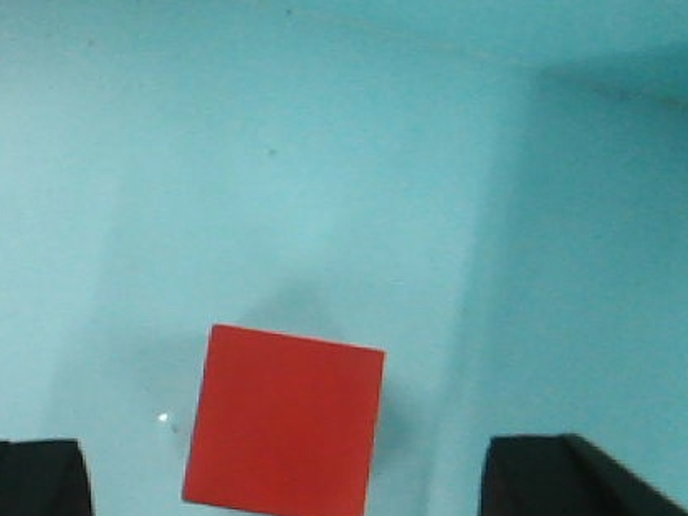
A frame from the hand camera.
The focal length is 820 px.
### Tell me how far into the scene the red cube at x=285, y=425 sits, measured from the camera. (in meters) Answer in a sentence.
The red cube at x=285, y=425 is at a depth of 0.157 m.

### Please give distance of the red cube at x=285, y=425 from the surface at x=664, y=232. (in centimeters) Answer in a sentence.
Going straight from the red cube at x=285, y=425 to the surface at x=664, y=232 covers 11.4 cm.

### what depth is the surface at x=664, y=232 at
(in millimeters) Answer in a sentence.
From the lens, the surface at x=664, y=232 is about 214 mm away.

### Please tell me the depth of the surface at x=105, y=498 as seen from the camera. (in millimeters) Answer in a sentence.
The surface at x=105, y=498 appears at a camera distance of 186 mm.

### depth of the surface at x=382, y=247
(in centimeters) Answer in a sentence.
Looking through the camera, the surface at x=382, y=247 is about 20.4 cm away.

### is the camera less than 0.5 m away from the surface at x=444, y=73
Yep.

